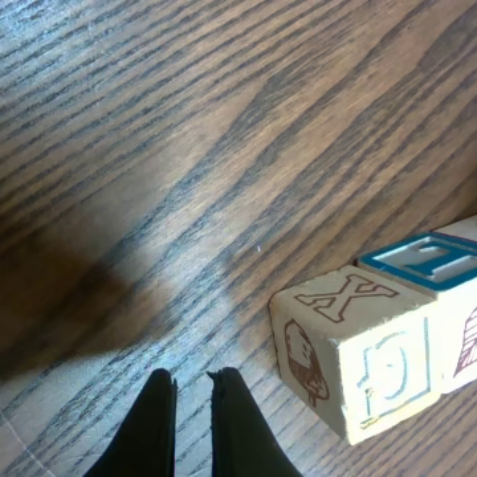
Question: Looking at the brown-lettered block at <353, 318>, how wide is it? Answer in a sentence.
Answer: I'd say 4.2 cm.

Question: I want to know how far the brown-lettered block at <353, 318> is from the camera. Tell me briefly.
Answer: 10.1 cm from the camera.

